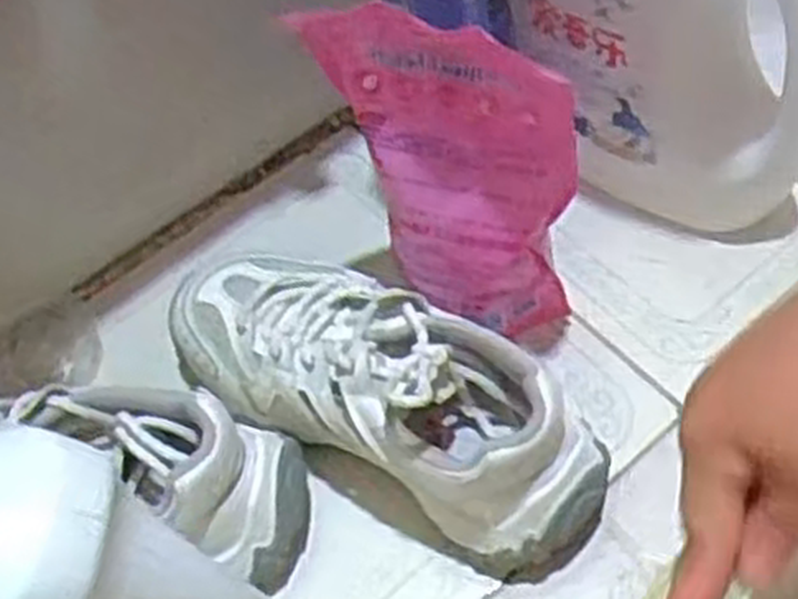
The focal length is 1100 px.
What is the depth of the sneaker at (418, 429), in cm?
54.6
